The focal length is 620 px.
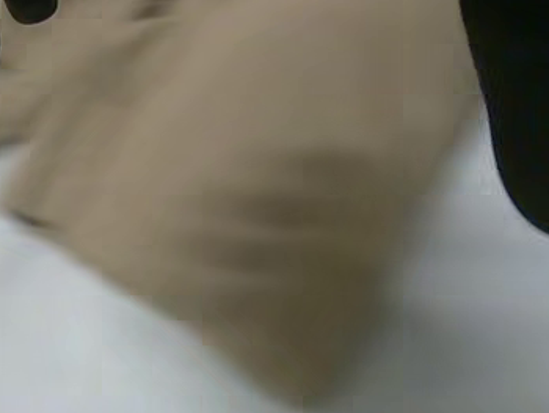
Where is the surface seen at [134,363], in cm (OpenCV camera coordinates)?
(-7.1, 7.8, 30.6)

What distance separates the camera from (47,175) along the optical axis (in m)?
0.417

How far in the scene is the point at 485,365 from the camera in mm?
243

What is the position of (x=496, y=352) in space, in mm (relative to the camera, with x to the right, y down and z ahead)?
(82, 54, 243)

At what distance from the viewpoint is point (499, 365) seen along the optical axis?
0.240 m

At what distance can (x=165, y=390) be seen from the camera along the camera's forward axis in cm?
29.2

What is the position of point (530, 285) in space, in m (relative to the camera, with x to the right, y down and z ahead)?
(0.097, 0.030, 0.250)

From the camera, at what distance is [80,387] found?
0.312 metres

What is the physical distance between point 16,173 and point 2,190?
0.017 meters

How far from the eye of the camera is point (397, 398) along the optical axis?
24.9cm

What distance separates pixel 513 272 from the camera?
0.255 m

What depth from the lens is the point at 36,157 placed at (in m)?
0.432

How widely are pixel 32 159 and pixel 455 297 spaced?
0.312 metres

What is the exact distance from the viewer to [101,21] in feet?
1.598
